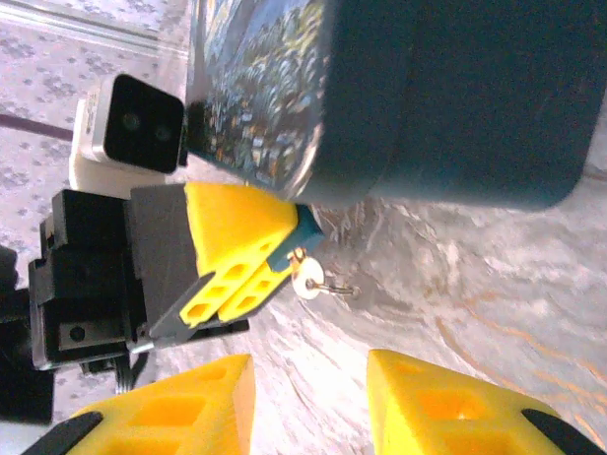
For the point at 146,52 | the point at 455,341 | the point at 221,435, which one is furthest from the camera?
the point at 146,52

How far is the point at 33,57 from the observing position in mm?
684

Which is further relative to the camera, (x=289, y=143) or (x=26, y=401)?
(x=26, y=401)

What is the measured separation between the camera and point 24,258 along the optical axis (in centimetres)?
65.0

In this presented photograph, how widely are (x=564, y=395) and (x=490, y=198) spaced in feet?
0.221

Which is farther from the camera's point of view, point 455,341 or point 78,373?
point 78,373

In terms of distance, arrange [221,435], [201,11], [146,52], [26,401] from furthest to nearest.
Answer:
[146,52], [26,401], [201,11], [221,435]

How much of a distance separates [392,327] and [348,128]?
5.19 inches

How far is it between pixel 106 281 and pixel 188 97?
0.319 feet

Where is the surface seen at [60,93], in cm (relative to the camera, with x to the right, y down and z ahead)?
(-44.6, -24.7, 70.1)

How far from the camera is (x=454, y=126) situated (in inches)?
2.93

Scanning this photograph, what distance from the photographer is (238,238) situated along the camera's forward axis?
0.440ft

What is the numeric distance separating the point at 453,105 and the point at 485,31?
0.61 inches

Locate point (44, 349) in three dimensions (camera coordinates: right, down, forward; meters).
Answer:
(-0.094, 0.044, 0.140)

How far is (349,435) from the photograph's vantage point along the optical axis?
0.656 ft

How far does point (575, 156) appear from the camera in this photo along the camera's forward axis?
0.098 m

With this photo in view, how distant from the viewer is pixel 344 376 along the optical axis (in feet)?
0.670

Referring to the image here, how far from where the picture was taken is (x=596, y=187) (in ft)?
0.345

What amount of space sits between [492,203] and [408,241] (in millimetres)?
71

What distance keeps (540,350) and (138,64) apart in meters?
0.859

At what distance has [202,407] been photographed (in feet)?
0.223

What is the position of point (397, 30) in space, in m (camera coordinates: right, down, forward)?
(0.015, -0.032, 0.062)

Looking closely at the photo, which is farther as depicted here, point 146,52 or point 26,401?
point 146,52
